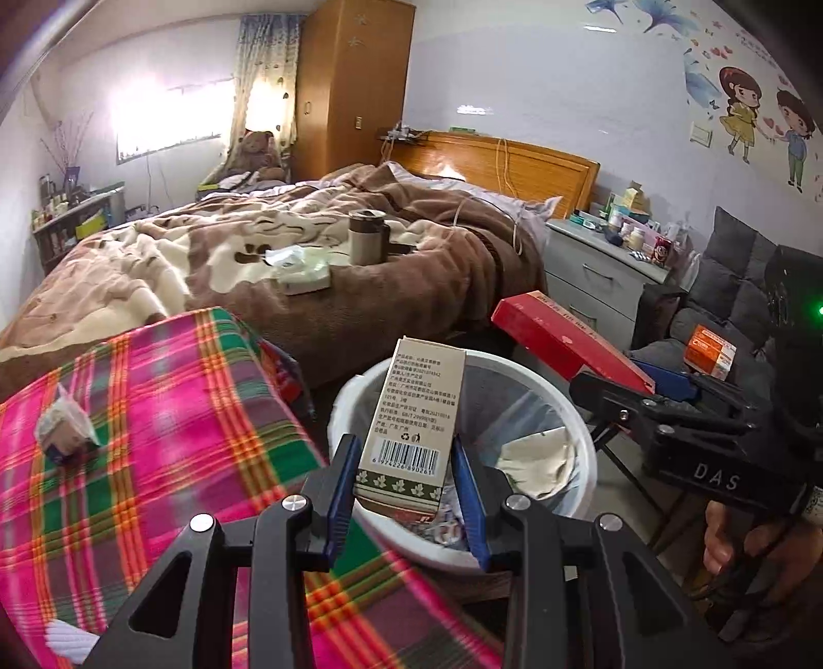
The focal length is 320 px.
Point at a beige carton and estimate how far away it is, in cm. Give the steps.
Pixel: (407, 449)
Endpoints: (372, 422), (452, 439)
Span in pixels = sqrt((452 - 372)^2 + (439 - 422)^2) = 82 px
True span: about 2.9 cm
Distance from the camera = focal length * true span / span in pixels = 320 * 2.9 / 82 = 11.3 cm
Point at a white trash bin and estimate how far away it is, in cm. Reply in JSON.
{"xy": [510, 403], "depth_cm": 35.7}
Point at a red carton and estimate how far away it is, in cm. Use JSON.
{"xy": [538, 323], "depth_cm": 16.3}
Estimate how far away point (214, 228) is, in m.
0.690
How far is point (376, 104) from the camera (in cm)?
157.3
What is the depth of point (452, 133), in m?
1.384
